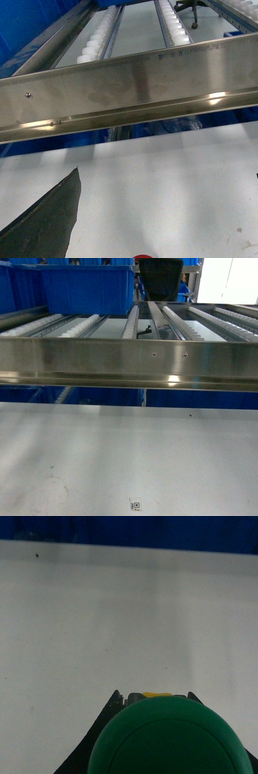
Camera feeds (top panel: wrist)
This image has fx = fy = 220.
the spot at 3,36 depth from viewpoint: 38.2 cm
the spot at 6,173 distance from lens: 40.8 cm
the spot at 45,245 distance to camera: 7.9 cm
